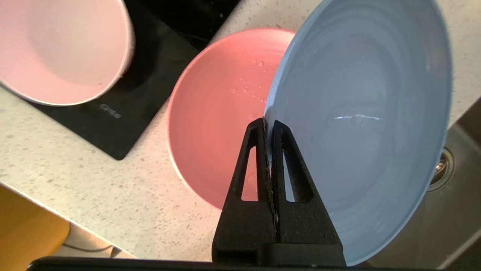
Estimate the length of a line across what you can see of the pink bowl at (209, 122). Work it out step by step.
Real span ≈ 16.2 cm
Endpoints: (184, 180), (249, 30)
Span in pixels = sqrt((249 - 184)^2 + (180 - 30)^2) = 163 px
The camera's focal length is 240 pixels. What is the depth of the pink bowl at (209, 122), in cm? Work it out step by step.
Distance from the camera = focal length * real span / span in pixels = 240 * 16.2 / 163 = 23.9 cm
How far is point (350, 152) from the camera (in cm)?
19.9
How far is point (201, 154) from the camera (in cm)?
26.9
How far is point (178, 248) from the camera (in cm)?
31.1
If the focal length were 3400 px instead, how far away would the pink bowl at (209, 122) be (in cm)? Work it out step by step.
Distance from the camera = focal length * real span / span in pixels = 3400 * 16.2 / 163 = 337.9 cm
